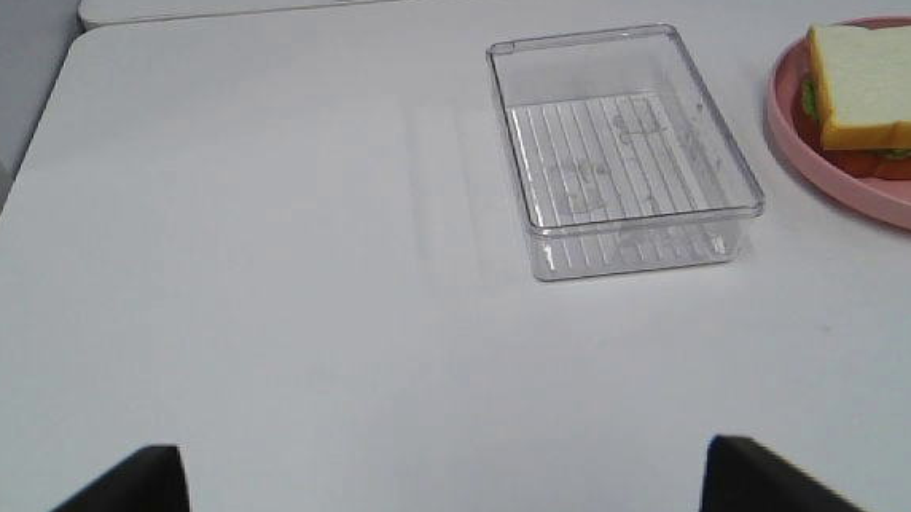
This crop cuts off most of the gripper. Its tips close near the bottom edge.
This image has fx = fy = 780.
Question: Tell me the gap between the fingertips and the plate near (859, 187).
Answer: 44.5cm

